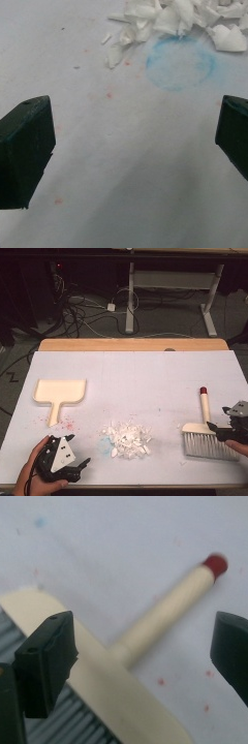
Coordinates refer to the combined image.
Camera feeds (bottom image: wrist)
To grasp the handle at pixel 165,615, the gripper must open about 0.8 in.
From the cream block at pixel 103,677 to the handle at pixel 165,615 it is 3.0 in.
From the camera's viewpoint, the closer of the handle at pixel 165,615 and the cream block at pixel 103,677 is the cream block.
